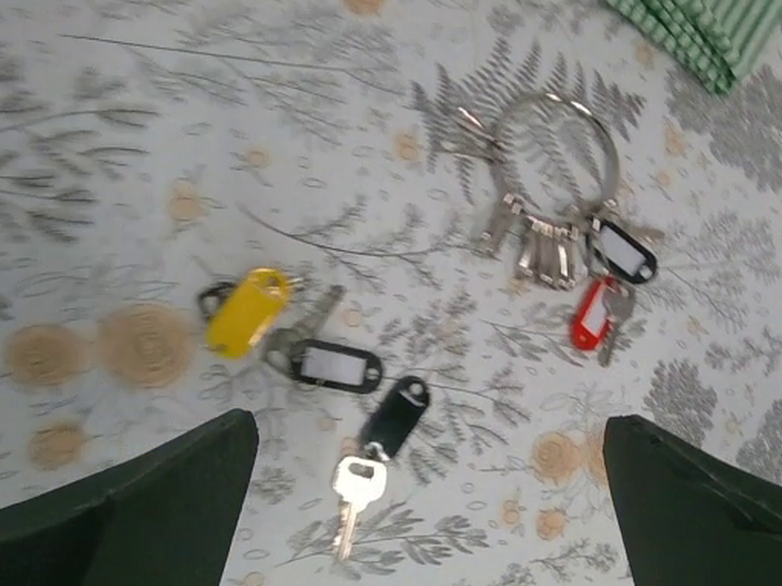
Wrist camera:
(1) From the camera's viewpoint, would 'go right of the yellow-tagged key at <239, 324>' be a good hint for finding the black tag at <402, 405>? Format: JSON
Solution: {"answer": "yes"}
(2) If the red tag at <589, 327> tows the yellow-tagged key at <239, 324> behind it, which way is the pair heading in the image, left or right? Format: JSON
Solution: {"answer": "right"}
(3) If someone said the red tag at <589, 327> is to the right of the black tag at <402, 405> in this photo, would they be right? Format: JSON
Solution: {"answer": "yes"}
